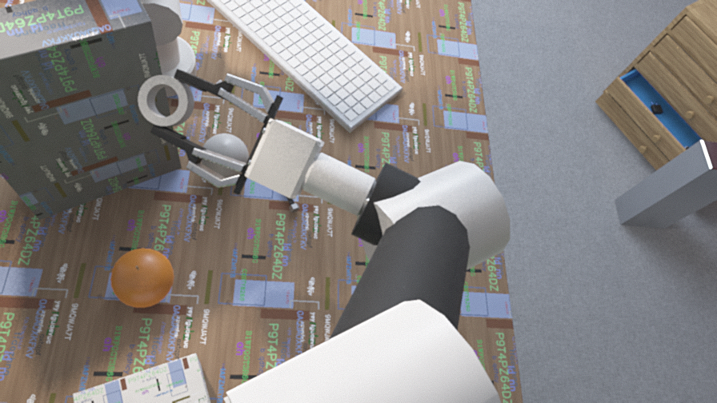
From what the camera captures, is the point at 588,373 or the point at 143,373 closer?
the point at 143,373

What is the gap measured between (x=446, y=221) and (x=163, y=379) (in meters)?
0.361

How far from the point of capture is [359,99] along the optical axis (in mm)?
872

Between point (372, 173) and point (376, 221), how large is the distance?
0.345 meters

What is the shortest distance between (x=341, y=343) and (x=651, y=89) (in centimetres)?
225.6

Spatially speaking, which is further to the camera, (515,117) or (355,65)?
(515,117)

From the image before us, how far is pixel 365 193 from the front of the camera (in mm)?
511

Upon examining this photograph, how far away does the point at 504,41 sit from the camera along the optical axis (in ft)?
7.355

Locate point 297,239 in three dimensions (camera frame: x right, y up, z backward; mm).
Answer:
(-88, -54, -764)

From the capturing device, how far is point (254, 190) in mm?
784

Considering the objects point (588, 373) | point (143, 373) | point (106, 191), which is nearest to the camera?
point (143, 373)

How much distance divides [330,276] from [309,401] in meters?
0.505

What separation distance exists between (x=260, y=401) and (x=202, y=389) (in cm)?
37.8

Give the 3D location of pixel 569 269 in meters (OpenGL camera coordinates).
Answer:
(0.723, -0.235, -1.827)

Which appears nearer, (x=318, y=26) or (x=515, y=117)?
(x=318, y=26)

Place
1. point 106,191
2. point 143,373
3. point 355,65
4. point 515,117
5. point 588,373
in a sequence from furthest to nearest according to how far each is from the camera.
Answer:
point 515,117
point 588,373
point 355,65
point 106,191
point 143,373

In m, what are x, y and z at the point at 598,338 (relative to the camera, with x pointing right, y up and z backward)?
(0.784, -0.447, -1.737)

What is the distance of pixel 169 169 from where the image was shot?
76.3 cm

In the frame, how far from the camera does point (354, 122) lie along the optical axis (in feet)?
2.800

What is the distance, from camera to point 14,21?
48.6 cm

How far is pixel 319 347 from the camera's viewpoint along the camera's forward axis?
29.1cm

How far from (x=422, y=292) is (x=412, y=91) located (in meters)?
0.626

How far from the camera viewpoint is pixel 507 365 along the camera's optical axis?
29.30 inches
